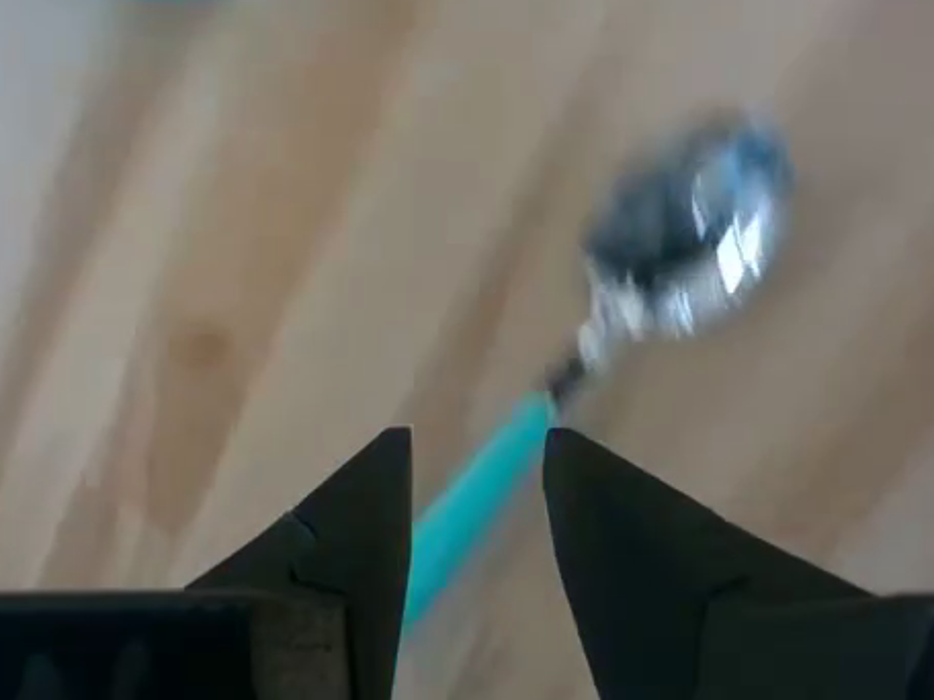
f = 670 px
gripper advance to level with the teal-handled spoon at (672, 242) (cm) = 8.1
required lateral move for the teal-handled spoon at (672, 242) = right
